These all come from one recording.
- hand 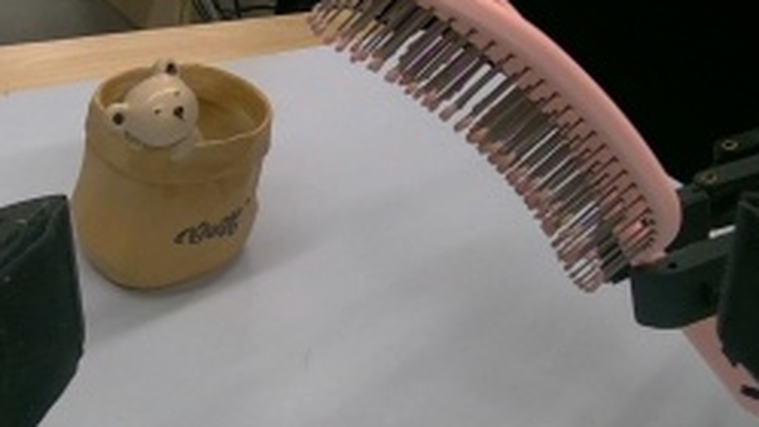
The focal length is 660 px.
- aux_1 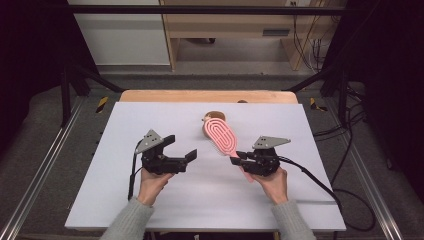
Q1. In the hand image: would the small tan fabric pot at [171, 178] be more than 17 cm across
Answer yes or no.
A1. no

